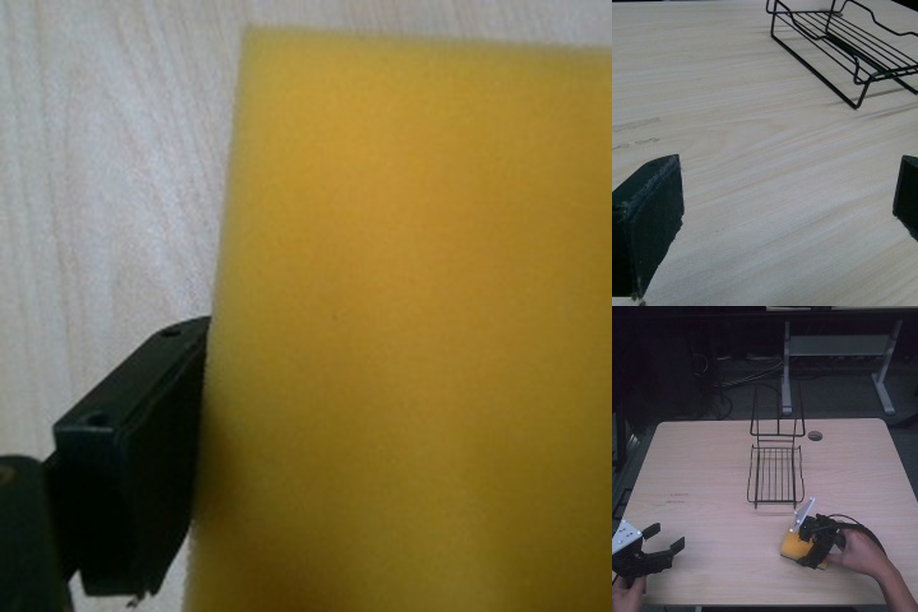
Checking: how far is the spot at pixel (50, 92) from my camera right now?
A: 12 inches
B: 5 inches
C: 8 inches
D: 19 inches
B
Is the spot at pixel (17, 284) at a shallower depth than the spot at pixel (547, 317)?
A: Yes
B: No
B
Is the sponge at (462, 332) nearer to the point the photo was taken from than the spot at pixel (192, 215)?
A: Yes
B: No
A
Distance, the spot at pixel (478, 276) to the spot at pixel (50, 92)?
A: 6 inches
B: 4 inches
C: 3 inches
B
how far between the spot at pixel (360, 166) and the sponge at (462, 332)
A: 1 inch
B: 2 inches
A
